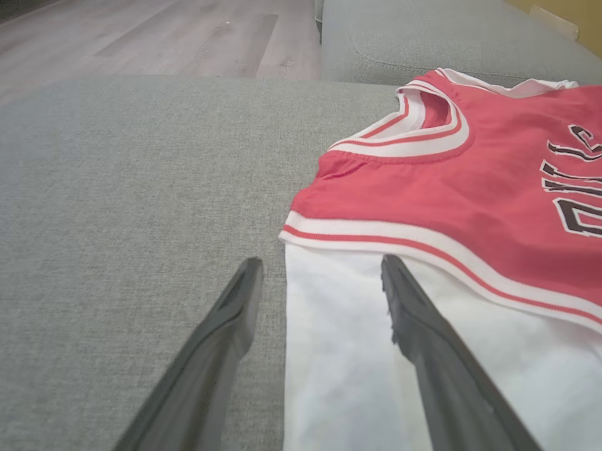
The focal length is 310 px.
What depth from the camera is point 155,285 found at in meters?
0.14

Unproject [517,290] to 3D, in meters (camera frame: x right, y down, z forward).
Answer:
(0.092, 0.028, 0.123)

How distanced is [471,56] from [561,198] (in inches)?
17.82

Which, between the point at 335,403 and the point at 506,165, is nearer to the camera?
the point at 335,403

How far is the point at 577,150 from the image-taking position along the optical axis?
20.5 centimetres

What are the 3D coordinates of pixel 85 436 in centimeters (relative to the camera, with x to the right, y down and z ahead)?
(-7.3, 7.2, 10.1)

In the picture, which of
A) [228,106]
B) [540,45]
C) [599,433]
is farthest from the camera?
[540,45]

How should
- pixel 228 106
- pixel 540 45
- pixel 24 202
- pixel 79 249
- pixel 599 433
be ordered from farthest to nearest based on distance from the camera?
pixel 540 45
pixel 228 106
pixel 24 202
pixel 79 249
pixel 599 433

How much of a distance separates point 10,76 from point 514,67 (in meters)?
1.67

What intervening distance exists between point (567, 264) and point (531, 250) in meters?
0.02

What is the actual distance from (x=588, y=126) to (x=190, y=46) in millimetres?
1660

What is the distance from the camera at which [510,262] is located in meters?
0.13

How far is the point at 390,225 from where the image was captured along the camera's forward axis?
0.14m

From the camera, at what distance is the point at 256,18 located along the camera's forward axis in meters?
1.91

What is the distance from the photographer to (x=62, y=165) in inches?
8.01

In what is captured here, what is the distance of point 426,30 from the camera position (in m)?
0.54

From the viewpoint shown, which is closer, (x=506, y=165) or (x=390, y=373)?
(x=390, y=373)

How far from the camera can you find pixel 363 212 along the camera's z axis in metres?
0.15

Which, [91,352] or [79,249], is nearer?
[91,352]

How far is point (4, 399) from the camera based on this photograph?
10.8cm

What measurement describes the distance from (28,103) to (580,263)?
425 mm

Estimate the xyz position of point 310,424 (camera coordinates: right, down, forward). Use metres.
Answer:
(0.003, 0.069, 0.102)

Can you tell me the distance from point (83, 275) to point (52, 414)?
59 millimetres
